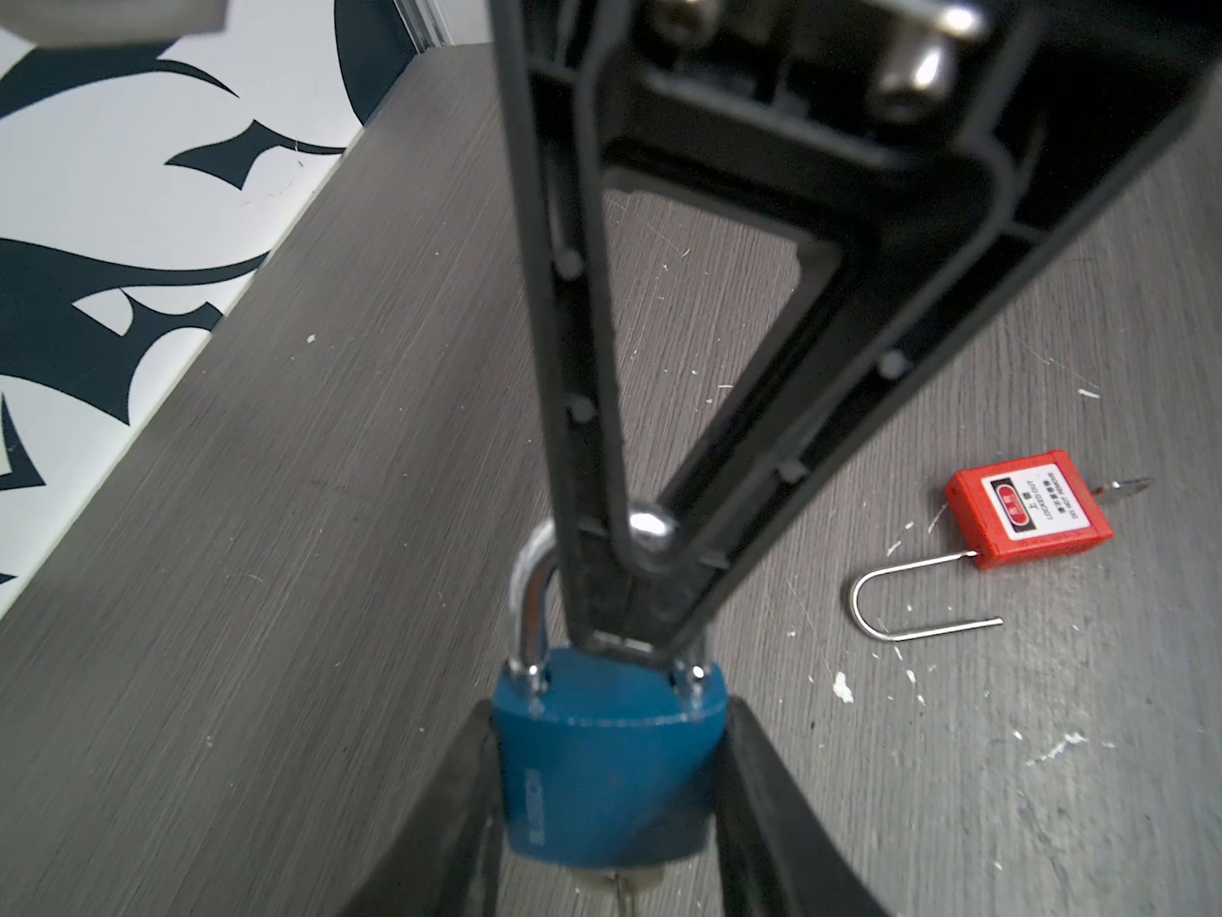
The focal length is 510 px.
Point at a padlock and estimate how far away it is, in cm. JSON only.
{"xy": [610, 733], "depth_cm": 8.0}
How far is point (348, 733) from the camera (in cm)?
25.9
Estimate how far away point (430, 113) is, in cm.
53.9
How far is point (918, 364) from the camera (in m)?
0.06
